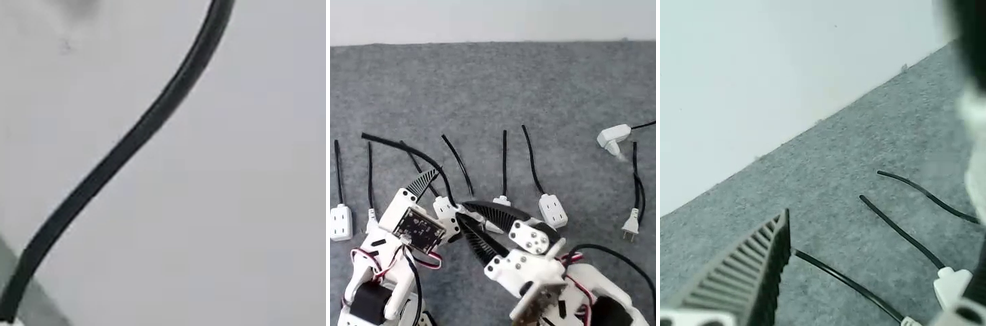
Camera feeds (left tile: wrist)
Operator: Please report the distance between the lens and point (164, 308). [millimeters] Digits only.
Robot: 594
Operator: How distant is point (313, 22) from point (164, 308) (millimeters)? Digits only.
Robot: 242
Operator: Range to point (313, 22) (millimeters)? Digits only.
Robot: 565
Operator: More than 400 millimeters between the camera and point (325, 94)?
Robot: yes
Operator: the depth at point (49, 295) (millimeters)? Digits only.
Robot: 647
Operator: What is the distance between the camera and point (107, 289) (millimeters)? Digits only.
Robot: 621
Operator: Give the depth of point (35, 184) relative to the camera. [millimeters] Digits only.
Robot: 665
